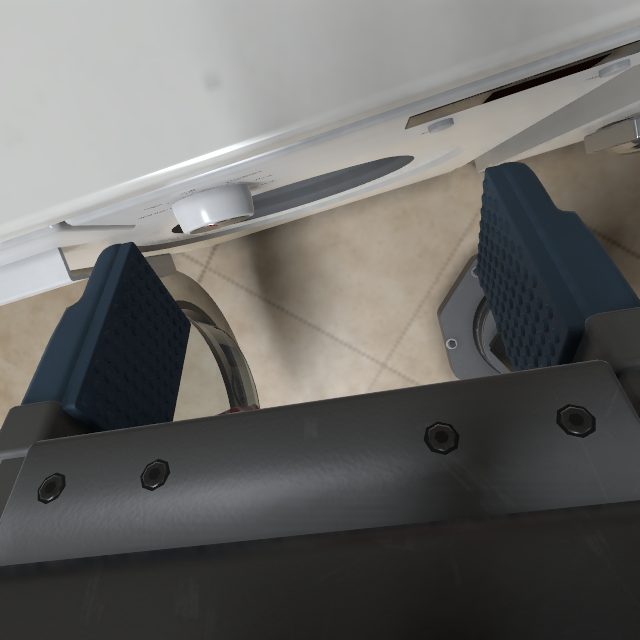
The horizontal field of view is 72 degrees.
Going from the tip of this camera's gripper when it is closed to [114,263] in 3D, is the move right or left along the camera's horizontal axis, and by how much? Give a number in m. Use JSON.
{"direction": "left", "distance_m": 0.053}

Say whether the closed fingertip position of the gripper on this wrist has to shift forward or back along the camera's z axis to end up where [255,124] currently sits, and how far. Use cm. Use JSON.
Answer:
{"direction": "forward", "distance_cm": 7.8}

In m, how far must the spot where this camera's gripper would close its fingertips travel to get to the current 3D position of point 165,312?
0.048

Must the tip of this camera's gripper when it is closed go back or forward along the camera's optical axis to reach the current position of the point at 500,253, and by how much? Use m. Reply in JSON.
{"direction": "back", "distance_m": 0.024}

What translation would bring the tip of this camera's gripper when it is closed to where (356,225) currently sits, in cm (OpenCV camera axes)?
(8.8, -20.5, 91.2)

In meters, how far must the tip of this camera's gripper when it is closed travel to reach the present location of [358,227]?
0.939

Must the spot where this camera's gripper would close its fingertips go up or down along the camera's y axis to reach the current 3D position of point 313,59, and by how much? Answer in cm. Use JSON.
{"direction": "up", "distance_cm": 10.0}

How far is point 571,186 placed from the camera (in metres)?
0.976

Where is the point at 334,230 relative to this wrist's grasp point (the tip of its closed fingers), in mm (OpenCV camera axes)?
(36, -195, 920)

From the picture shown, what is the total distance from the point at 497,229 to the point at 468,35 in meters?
0.133

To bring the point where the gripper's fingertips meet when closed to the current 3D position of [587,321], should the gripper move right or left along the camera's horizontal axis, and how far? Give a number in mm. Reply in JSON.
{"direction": "right", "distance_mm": 47}

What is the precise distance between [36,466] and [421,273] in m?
1.029

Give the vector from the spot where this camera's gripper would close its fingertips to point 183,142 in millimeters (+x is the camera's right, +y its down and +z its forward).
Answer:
(-65, -68, 84)

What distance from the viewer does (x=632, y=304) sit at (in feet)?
0.248

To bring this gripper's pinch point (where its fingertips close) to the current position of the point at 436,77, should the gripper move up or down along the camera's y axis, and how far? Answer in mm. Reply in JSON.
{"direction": "up", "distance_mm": 90}

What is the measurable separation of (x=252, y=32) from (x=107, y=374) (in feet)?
0.575

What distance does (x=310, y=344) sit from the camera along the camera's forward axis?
44.00 inches

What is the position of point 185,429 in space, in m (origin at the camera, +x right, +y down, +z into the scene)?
(-0.022, 0.018, 0.071)

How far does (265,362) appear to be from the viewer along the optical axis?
3.743 feet

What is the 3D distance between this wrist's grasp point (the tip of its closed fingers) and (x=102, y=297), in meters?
0.058
